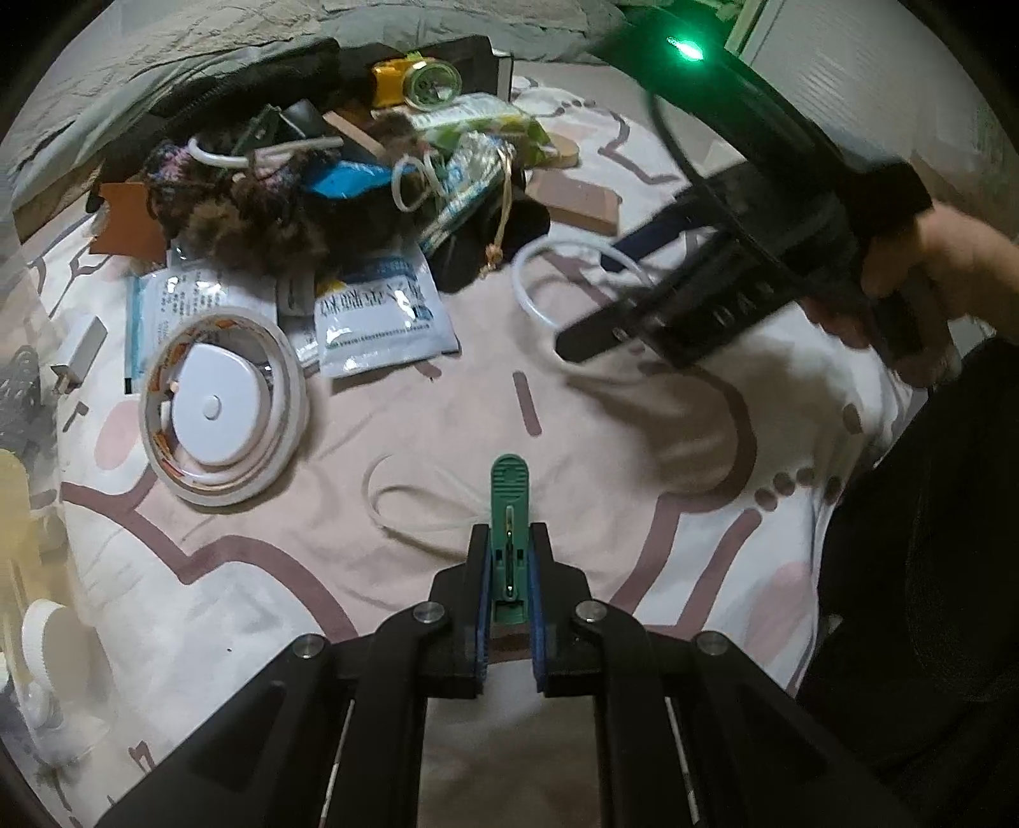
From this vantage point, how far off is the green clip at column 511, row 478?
around 13.0cm

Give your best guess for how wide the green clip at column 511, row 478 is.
around 1.2cm

